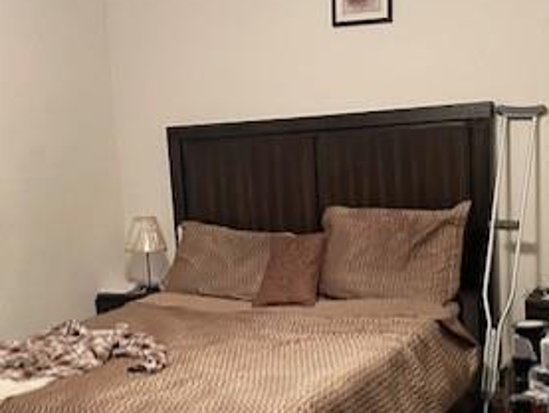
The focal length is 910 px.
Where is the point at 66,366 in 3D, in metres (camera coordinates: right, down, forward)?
(-0.64, 0.49, 2.78)

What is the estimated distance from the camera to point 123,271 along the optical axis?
4.50 meters

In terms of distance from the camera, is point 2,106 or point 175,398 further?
point 2,106

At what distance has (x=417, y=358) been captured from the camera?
297cm

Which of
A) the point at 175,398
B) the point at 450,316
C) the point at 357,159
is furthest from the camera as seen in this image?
the point at 357,159

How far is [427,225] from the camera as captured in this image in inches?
144

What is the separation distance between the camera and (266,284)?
3.71 m

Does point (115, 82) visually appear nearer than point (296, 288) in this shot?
No

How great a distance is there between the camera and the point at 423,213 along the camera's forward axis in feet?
12.2

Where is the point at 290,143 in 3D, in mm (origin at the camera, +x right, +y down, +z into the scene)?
(69, -270, 4083)

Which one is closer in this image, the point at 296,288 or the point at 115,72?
the point at 296,288

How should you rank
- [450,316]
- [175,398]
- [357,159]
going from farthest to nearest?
1. [357,159]
2. [450,316]
3. [175,398]

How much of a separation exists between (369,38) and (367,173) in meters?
0.57

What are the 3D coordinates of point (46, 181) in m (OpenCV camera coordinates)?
(-1.00, -0.11, 4.02)

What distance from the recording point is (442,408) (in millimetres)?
3030

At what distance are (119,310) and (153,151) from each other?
101cm

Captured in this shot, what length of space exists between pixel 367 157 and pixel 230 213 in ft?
2.28

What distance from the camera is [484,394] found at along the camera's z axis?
3.52m

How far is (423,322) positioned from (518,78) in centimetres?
117

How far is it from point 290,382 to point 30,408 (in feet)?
2.36

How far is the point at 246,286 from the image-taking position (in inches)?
151

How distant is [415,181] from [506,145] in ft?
1.28

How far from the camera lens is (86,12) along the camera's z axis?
4.35 metres
